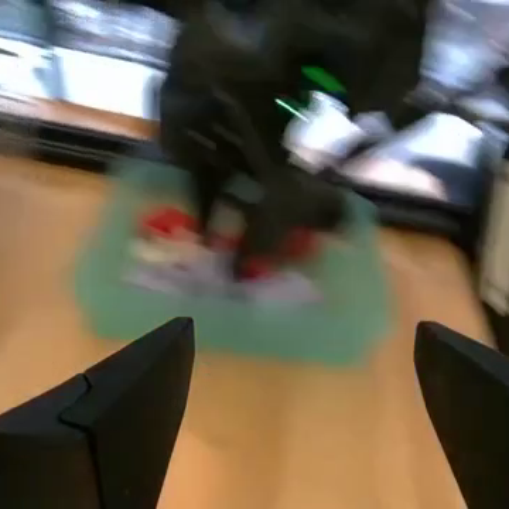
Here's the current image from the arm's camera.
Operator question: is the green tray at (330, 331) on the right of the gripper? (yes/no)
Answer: Yes
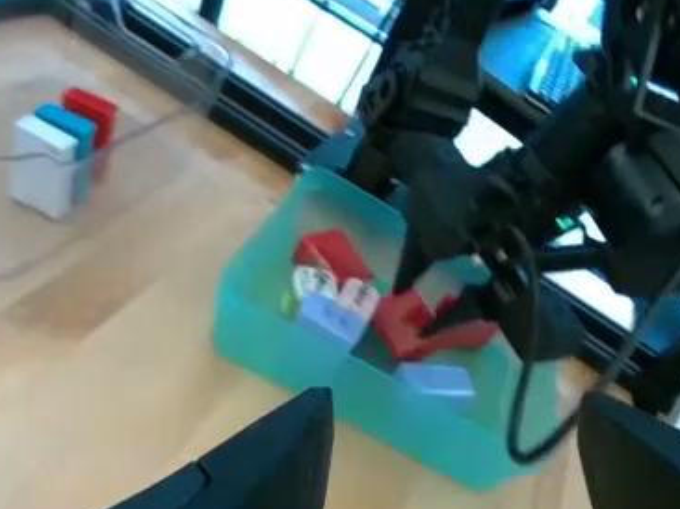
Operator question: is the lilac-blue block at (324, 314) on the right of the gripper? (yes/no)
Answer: No
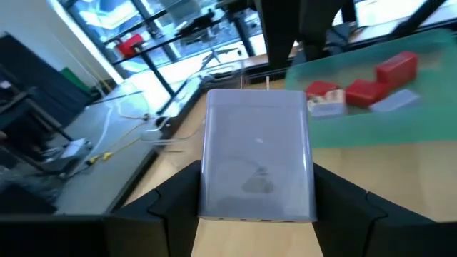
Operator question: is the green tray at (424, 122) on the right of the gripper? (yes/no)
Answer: Yes
